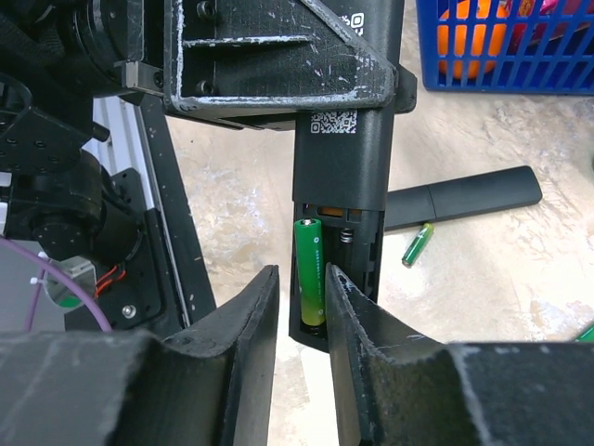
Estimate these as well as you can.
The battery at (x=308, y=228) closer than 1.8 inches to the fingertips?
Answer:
Yes.
